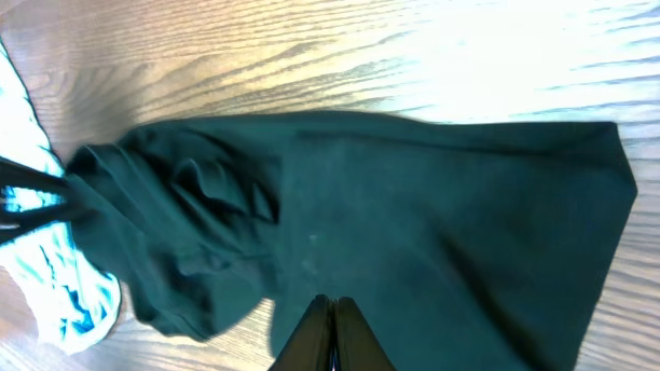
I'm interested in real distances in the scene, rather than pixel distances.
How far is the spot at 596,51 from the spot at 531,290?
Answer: Looks like 13.5 centimetres.
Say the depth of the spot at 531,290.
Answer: 20.3 centimetres, roughly.
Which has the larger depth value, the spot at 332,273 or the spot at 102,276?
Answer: The spot at 102,276 sits farther back.
